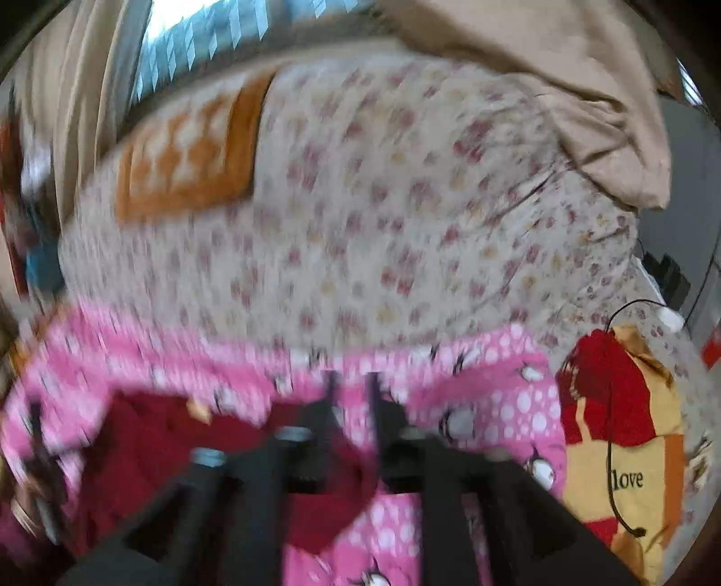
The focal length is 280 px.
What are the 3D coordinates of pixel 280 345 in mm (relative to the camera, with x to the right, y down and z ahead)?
(-103, 56, 408)

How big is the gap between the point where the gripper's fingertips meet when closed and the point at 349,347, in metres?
0.262

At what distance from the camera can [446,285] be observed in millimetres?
373

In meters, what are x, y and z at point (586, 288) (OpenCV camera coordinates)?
(0.404, -0.033, 0.339)

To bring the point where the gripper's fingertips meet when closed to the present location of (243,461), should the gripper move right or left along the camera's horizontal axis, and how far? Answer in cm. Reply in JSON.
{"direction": "left", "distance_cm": 3.1}

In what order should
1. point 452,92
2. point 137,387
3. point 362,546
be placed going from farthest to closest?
point 137,387 > point 452,92 > point 362,546

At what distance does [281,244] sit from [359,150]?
191 millimetres

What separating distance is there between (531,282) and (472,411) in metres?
0.207

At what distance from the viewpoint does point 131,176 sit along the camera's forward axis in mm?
407

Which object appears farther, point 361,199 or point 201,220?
point 201,220

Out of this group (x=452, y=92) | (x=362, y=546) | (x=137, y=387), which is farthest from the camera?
(x=137, y=387)

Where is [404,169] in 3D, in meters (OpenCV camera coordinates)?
(0.080, -0.198, 0.354)

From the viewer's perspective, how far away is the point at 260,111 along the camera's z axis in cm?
34.7

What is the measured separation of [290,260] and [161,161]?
0.344 m

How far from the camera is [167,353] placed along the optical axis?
0.439 metres

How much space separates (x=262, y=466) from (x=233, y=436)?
0.322 meters

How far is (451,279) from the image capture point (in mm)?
371

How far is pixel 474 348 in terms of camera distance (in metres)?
0.343

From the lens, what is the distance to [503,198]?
0.348 metres

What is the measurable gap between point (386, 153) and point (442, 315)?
0.243m

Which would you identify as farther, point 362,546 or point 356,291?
point 356,291

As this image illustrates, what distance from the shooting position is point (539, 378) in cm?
26.6

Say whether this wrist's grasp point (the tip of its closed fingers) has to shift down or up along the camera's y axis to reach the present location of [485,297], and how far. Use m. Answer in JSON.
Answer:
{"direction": "up", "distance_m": 0.052}

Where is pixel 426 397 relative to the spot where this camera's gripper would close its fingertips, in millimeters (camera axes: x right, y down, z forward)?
(101, 81, 210)

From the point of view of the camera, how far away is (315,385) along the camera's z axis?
0.393m

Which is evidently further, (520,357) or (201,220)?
(201,220)

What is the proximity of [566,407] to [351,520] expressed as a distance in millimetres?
268
